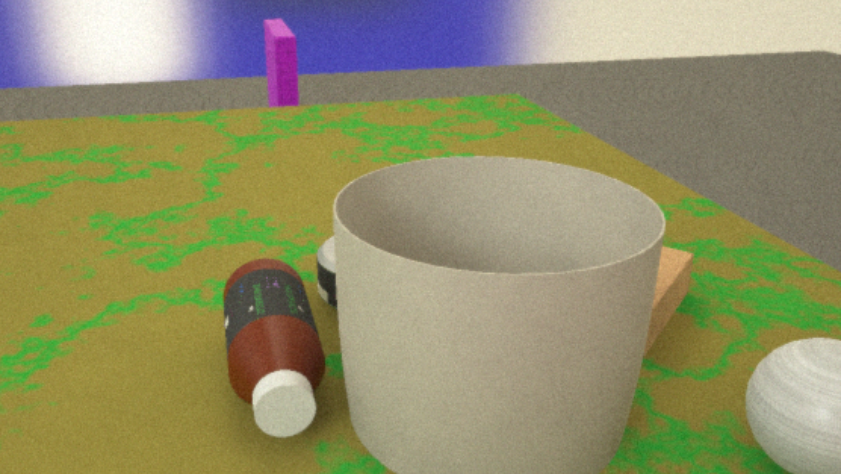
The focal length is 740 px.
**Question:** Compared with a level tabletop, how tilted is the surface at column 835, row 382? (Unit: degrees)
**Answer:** 36

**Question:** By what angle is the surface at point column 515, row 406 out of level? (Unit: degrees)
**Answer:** 88

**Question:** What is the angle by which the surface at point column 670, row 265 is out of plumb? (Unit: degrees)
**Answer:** 89

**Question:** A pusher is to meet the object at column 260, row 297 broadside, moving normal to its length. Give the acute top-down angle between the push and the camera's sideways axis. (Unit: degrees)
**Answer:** 16

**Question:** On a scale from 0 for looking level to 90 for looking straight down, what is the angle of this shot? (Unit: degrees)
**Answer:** 23

